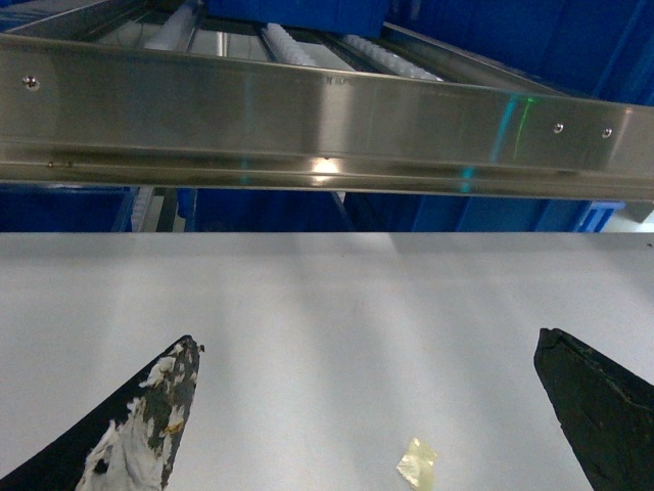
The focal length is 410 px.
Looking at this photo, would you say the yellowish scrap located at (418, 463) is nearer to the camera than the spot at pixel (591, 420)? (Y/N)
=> N
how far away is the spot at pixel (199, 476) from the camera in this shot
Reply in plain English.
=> In this image, the depth of the spot at pixel (199, 476) is roughly 256 millimeters.
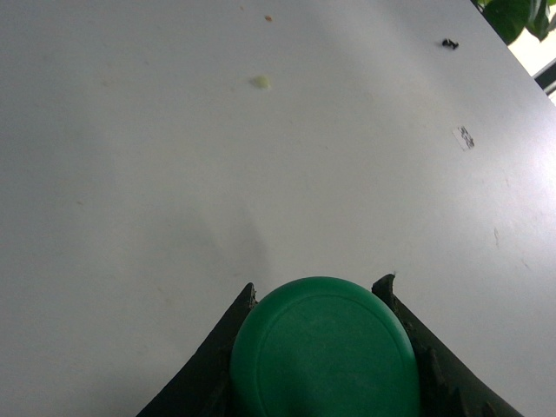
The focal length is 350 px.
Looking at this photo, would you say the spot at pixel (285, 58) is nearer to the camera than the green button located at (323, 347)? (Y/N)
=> N
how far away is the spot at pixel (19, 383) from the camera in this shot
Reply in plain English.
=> In this image, the depth of the spot at pixel (19, 383) is roughly 113 millimeters.
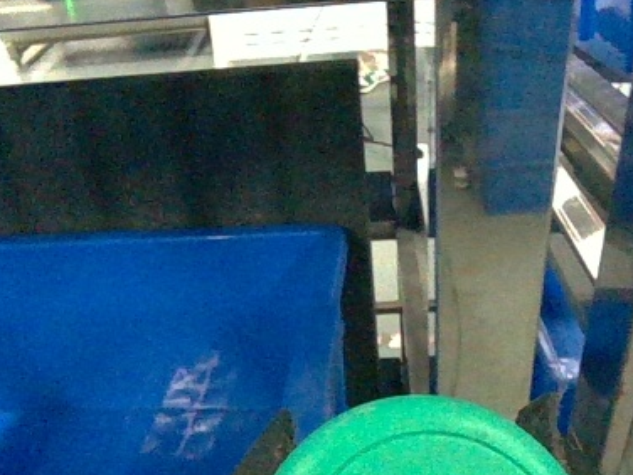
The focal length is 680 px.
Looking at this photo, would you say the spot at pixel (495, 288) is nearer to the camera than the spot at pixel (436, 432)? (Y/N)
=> N
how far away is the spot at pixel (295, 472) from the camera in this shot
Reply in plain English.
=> In this image, the depth of the spot at pixel (295, 472) is roughly 71 millimeters.
